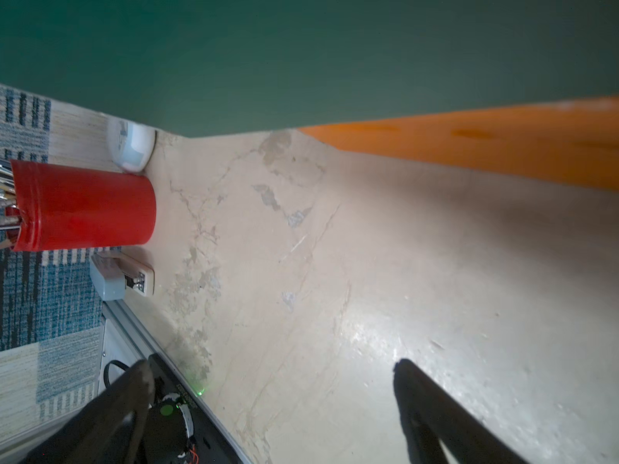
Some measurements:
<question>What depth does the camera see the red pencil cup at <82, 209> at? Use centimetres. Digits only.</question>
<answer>33.2</answer>
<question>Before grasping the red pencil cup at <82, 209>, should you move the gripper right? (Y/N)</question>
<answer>N</answer>
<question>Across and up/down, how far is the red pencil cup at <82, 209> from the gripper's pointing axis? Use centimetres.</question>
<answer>24.5 left; 3.8 down</answer>
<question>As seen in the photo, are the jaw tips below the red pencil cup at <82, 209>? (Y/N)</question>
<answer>Y</answer>
